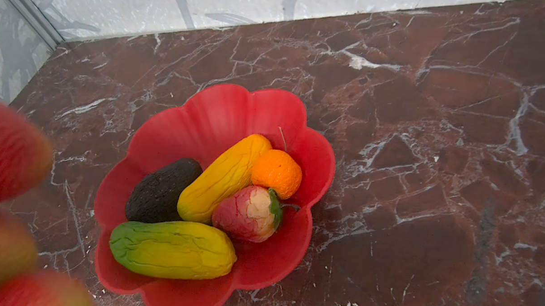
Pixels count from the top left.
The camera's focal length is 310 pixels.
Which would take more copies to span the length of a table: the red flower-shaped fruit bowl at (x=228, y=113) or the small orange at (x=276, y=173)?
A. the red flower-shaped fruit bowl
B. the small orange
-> B. the small orange
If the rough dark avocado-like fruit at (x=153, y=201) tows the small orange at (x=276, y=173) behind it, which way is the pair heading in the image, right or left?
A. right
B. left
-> B. left
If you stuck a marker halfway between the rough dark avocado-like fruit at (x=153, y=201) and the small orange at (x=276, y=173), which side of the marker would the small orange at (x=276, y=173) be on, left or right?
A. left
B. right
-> B. right
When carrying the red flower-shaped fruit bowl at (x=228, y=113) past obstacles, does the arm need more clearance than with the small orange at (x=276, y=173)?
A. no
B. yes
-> B. yes
